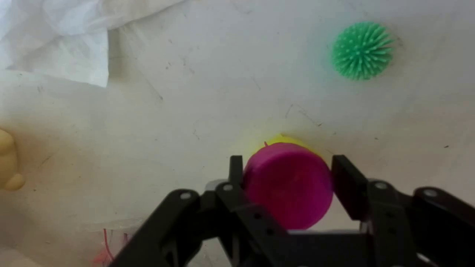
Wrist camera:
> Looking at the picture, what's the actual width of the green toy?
40 mm.
